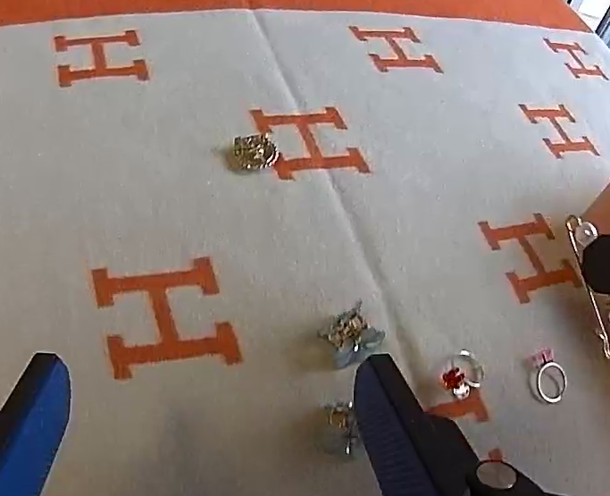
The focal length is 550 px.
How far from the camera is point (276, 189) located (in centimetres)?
23.7

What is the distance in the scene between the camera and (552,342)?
23.0cm

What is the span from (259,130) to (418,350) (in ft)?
0.406

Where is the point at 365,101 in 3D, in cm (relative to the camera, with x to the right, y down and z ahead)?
(3.4, -7.7, 28.4)

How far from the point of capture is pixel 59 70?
247mm

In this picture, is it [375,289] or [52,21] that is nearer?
[375,289]

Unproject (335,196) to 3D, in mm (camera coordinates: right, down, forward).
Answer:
(14, -23, 242)

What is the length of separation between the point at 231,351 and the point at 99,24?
200 millimetres

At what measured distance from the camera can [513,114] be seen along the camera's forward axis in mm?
313

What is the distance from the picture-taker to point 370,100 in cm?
28.5

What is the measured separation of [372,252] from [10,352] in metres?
0.149

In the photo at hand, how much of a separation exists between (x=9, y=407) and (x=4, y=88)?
0.198 meters

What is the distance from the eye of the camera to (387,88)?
0.295m

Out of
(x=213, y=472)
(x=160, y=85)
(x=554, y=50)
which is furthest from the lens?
(x=554, y=50)

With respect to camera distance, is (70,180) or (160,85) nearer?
(70,180)

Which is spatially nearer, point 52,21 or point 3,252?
point 3,252

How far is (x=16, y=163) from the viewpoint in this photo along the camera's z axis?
21.1 centimetres

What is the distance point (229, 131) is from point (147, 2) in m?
0.115

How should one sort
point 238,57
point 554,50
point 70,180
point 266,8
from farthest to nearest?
point 554,50, point 266,8, point 238,57, point 70,180

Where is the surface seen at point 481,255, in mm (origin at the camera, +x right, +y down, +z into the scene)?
(83, 4, 246)

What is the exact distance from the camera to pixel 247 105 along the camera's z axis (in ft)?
0.857

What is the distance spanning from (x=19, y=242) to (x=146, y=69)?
11.7 centimetres

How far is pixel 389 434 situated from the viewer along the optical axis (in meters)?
0.100
